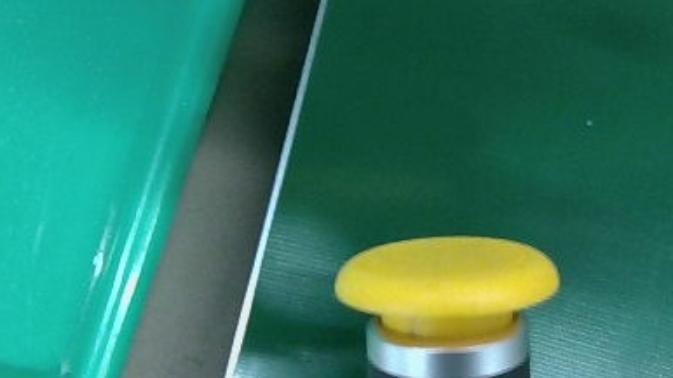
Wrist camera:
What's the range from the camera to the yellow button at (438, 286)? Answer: Roughly 13.7 cm from the viewpoint.
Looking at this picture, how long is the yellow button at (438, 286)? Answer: close to 3.9 cm
